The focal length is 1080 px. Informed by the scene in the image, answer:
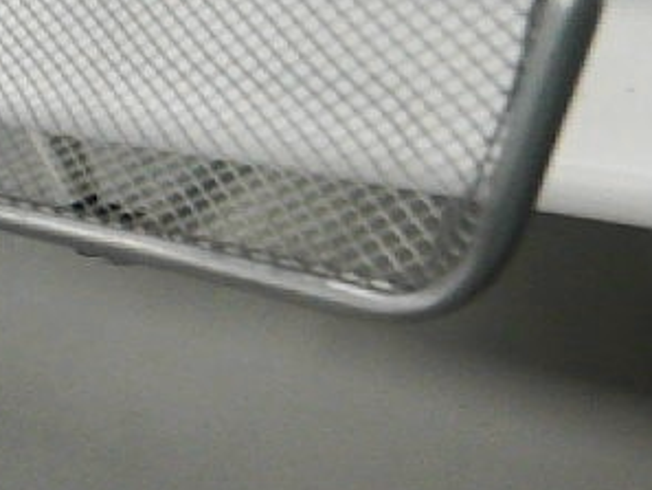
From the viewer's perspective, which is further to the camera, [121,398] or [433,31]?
[121,398]

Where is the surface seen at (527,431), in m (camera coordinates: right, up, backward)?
(0.189, -0.175, -1.003)

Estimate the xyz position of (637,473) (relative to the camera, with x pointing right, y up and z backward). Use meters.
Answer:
(0.273, -0.200, -0.940)

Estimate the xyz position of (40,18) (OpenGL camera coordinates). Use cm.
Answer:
(-9.3, 7.3, -35.7)

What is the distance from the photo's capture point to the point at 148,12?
1.092 feet

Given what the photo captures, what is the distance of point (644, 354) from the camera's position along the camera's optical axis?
3.143 feet

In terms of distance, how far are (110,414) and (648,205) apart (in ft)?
3.607

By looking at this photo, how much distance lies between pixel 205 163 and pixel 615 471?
0.735m

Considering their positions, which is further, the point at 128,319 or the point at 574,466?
the point at 128,319

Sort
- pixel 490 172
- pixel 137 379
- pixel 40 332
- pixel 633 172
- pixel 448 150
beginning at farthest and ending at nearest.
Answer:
pixel 40 332, pixel 137 379, pixel 448 150, pixel 633 172, pixel 490 172

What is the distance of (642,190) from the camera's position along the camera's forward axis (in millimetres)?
243

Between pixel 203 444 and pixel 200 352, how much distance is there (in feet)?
0.339

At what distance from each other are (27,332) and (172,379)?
239mm

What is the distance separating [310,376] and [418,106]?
2.914 ft

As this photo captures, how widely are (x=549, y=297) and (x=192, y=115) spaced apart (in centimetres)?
75.3

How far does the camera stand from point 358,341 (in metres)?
1.123

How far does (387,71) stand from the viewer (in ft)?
0.922

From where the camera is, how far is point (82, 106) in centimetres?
34.0

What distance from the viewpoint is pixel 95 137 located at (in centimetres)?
33.5

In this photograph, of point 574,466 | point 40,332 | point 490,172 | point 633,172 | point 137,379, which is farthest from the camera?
point 40,332

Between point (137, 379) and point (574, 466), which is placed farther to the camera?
point (137, 379)

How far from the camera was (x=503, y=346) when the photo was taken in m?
1.035

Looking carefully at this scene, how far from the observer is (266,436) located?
3.799ft
